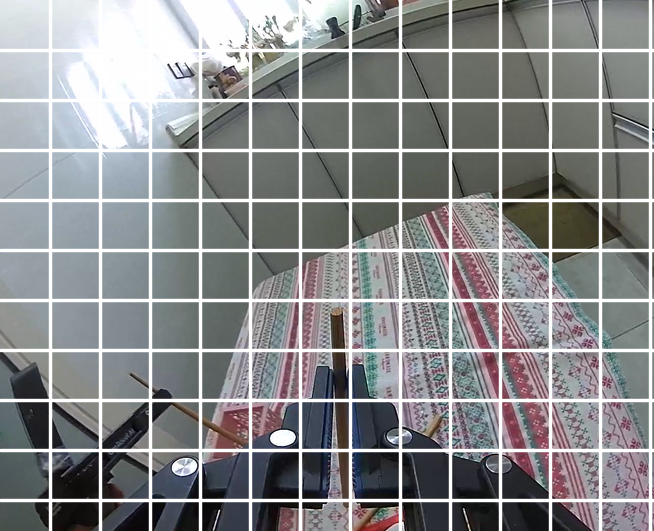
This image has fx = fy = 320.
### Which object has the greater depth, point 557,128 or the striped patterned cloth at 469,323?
point 557,128

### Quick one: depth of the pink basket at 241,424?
37.3 centimeters

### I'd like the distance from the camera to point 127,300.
63.6 centimeters

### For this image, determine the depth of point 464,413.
31.8 centimeters

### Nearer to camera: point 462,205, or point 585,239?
point 462,205

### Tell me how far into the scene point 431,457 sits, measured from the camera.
6.6 centimeters

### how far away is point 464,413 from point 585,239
84.9 centimeters

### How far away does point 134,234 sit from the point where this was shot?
71.9 centimeters

